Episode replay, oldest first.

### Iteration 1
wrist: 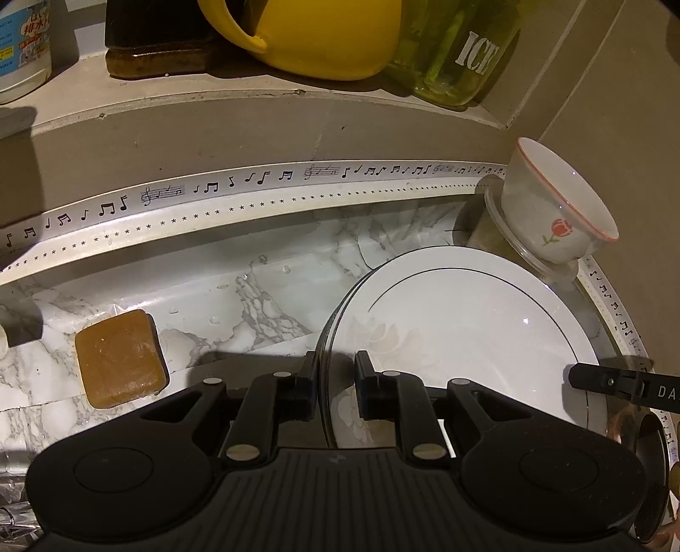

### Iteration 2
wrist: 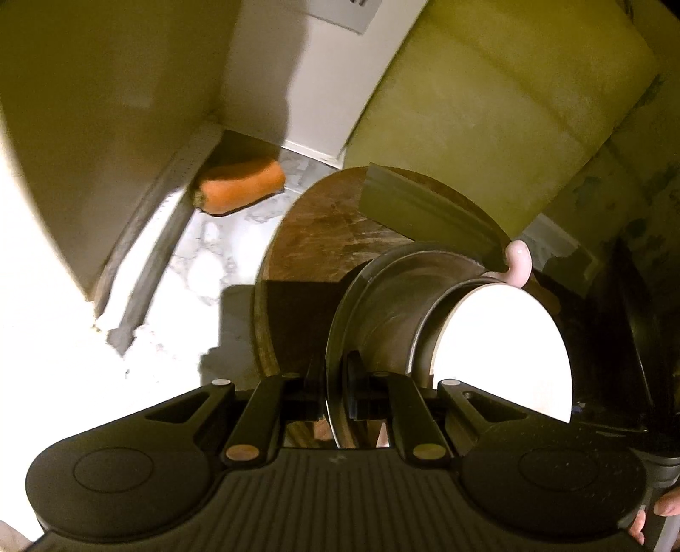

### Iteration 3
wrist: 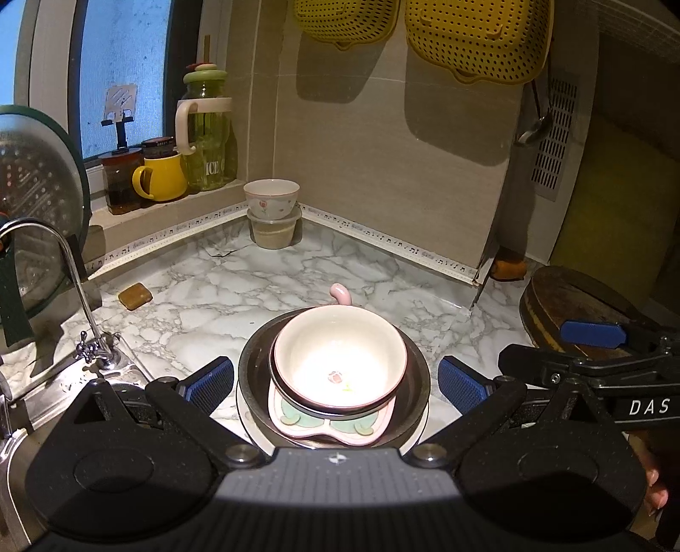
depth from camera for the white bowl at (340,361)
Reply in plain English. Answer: The camera is 0.315 m from the white bowl at (340,361).
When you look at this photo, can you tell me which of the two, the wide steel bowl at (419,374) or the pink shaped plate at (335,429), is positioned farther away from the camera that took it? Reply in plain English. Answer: The wide steel bowl is further.
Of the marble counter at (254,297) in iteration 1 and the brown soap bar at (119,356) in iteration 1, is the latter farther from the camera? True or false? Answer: false
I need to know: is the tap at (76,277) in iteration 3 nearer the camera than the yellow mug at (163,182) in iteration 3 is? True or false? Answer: true
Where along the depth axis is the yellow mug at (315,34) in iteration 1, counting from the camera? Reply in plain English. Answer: About 0.115 m.
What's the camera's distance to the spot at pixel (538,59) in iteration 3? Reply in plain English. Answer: About 0.295 m.
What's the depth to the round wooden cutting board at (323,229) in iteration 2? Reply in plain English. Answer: It's roughly 0.274 m from the lens.
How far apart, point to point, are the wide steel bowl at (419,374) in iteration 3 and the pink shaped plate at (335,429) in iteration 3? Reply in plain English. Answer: approx 0.115 m
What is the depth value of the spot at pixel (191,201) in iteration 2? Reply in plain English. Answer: Depth: 0.278 m.
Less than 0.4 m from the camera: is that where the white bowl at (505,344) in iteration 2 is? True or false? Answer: true
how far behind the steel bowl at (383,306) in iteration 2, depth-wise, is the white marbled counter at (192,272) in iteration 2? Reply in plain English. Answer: The white marbled counter at (192,272) in iteration 2 is 0.108 m farther back.
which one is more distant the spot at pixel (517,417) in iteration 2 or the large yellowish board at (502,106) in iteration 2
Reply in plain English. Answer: The large yellowish board at (502,106) in iteration 2 is farther.
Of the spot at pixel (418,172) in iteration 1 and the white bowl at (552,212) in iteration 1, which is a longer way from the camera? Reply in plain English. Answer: The spot at pixel (418,172) in iteration 1.
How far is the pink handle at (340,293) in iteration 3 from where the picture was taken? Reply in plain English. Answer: It's about 0.349 m away.
